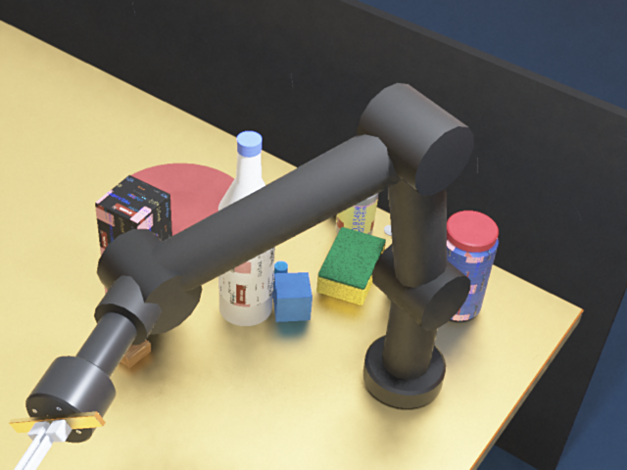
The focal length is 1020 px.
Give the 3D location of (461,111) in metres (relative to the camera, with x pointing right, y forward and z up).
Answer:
(0.251, 1.719, 0.210)

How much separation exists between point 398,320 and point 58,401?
0.455 m

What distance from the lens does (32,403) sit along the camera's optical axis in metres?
0.995

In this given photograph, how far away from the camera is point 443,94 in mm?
1723

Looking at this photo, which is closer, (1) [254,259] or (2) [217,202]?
(1) [254,259]

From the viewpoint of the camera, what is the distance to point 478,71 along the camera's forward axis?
1.654 meters

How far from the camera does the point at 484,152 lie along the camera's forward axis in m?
1.739

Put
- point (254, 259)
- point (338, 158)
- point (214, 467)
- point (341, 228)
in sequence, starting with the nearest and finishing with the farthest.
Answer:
point (338, 158) → point (214, 467) → point (254, 259) → point (341, 228)

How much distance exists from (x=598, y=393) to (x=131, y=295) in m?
1.487

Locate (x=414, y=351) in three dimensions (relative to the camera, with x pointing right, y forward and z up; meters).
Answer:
(0.128, 1.285, -0.147)

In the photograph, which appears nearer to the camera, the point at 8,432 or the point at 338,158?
the point at 338,158

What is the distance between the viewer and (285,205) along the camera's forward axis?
1.060m

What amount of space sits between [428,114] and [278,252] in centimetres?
56.3

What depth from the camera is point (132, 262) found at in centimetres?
110.8

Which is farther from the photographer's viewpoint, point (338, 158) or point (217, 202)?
point (217, 202)

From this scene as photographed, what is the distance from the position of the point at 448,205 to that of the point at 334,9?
40.8cm

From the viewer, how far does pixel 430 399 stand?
1.335 metres

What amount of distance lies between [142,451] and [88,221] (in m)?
0.435

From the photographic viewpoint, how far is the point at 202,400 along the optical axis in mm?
1322

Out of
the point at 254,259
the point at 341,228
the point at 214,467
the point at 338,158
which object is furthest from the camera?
the point at 341,228

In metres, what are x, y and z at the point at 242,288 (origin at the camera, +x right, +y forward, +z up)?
(-0.096, 1.368, -0.072)

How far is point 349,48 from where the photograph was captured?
1.789 meters

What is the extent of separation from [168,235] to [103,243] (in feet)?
0.279
